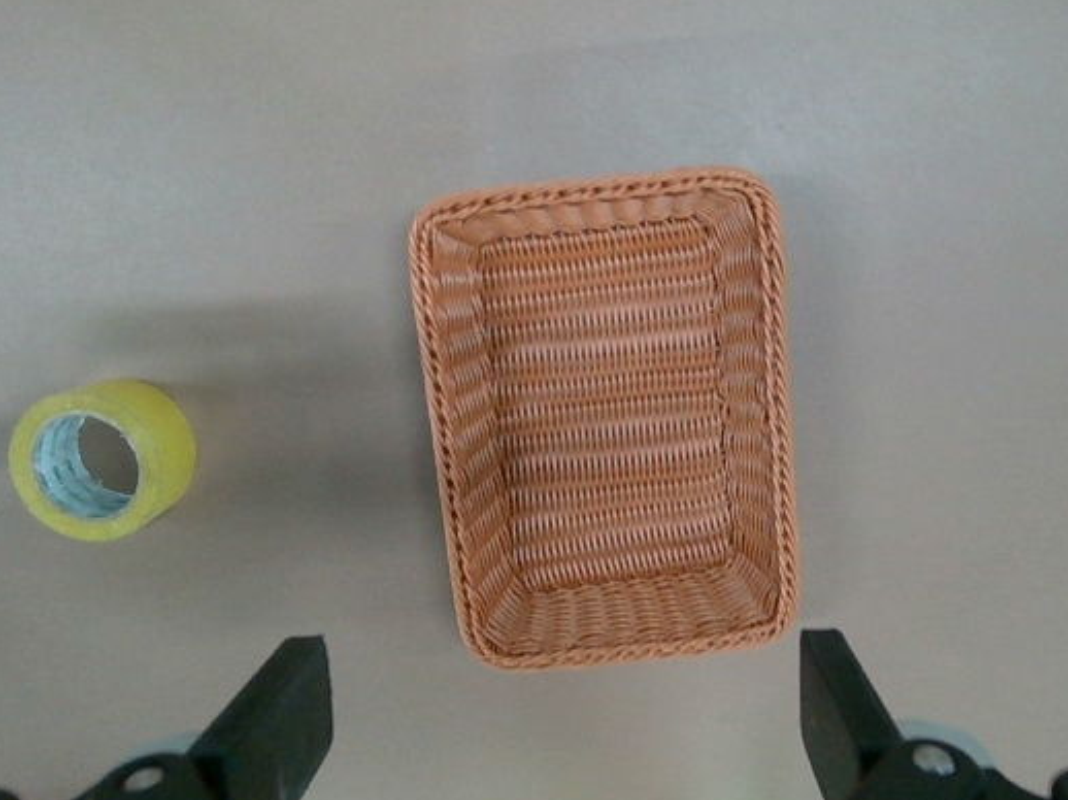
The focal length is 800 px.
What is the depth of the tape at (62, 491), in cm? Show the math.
Real size ≈ 10.8 cm
Opposite edges: (79, 388), (127, 533)
Apparent size = √((127 - 79)² + (533 - 388)²) = 153 px
Depth = focal length × real size / apparent size = 800 × 10.8 / 153 = 56.5 cm
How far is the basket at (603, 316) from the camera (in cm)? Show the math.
Real size ≈ 33.9 cm
Opposite edges: (589, 183), (636, 659)
Apparent size = √((636 - 589)² + (659 - 183)²) = 478 px
Depth = focal length × real size / apparent size = 800 × 33.9 / 478 = 56.7 cm
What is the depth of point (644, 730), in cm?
65.4
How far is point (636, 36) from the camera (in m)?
0.562
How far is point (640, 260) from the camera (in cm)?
58.7
